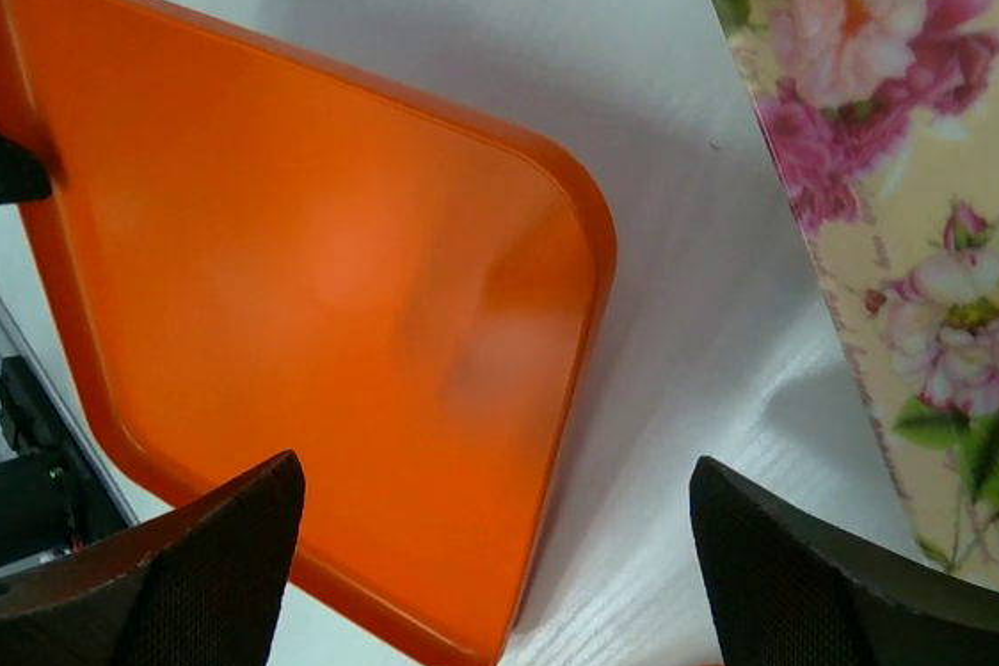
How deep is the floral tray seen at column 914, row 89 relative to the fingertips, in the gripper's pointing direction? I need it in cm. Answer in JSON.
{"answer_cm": 4.4}

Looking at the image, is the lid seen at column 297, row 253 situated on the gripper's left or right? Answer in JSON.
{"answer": "left"}

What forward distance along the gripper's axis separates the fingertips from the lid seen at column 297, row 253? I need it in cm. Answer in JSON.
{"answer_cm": 6.4}

